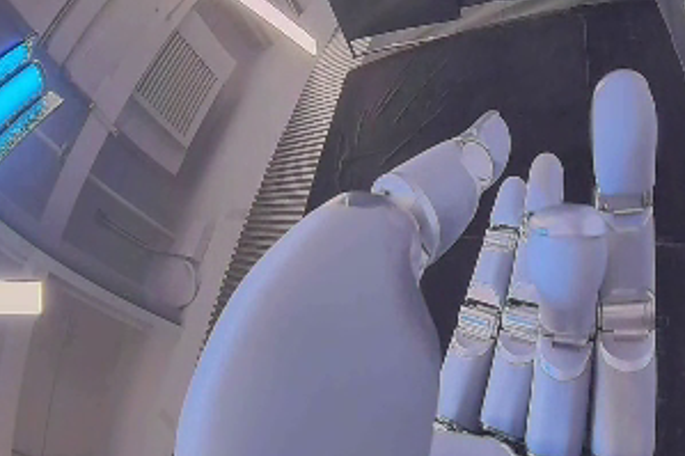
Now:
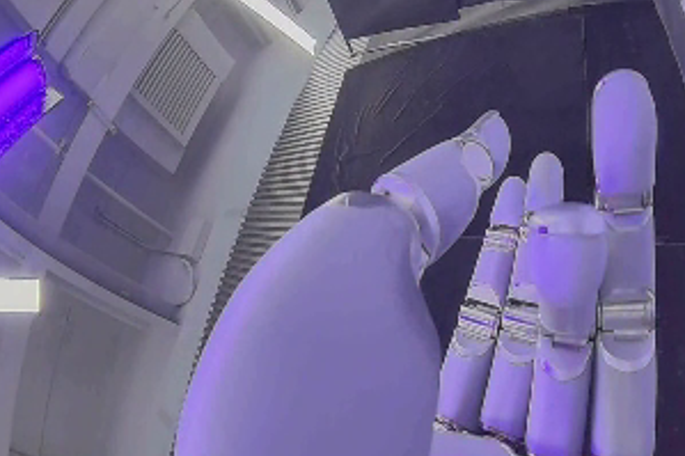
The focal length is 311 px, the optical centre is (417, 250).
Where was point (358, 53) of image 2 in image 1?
[361, 54]
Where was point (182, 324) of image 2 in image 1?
[184, 325]
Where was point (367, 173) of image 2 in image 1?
[368, 173]
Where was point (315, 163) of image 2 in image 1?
[316, 165]
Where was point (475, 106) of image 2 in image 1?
[475, 106]
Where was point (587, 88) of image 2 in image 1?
[588, 88]
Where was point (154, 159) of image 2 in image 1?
[156, 161]
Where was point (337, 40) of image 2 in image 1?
[339, 40]
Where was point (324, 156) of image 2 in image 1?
[326, 157]
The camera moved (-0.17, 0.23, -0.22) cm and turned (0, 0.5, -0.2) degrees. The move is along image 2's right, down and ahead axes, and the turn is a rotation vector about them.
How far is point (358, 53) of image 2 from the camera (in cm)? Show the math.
Match in image 1: (361, 54)
Lens distortion: too large to triangulate
Depth by eye ≈ 139.0 cm
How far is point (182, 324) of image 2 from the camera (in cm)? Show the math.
Match in image 1: (184, 325)
Lens distortion: too large to triangulate
Depth by eye ≈ 109.7 cm
